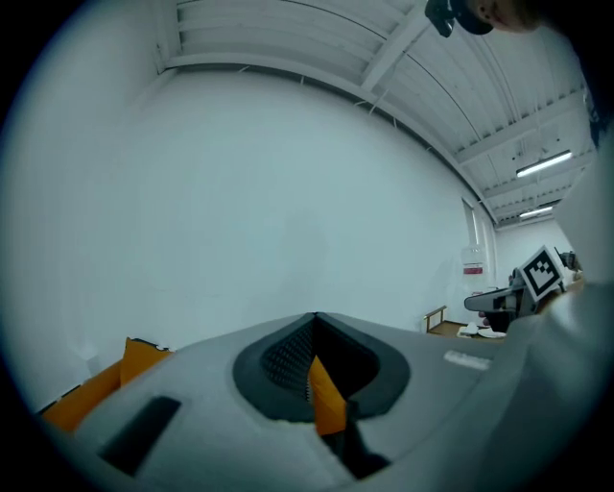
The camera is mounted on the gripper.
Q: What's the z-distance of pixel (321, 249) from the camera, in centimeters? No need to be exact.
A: ~72 cm
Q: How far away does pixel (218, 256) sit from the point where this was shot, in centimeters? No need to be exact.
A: ~57 cm
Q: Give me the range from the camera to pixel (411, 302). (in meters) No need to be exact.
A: ~0.87 m
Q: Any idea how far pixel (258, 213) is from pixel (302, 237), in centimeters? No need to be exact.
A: ~24 cm
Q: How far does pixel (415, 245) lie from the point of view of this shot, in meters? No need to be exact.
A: ~0.95 m
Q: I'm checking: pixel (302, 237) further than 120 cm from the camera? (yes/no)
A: No
